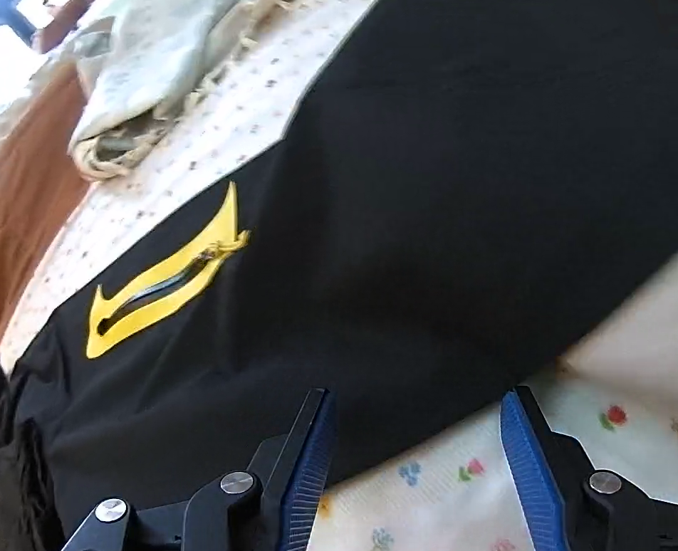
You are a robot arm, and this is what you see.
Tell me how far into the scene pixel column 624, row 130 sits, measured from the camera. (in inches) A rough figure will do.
Around 4 inches.
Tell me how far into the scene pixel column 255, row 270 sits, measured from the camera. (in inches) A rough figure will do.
Around 6 inches.
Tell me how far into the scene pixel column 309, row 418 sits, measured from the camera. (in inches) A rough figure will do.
Around 4 inches.
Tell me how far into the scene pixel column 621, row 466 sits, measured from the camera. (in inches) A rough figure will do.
Around 3 inches.
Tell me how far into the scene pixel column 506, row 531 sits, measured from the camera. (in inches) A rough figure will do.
Around 4 inches.
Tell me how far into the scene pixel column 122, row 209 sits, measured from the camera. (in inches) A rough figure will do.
Around 15 inches.
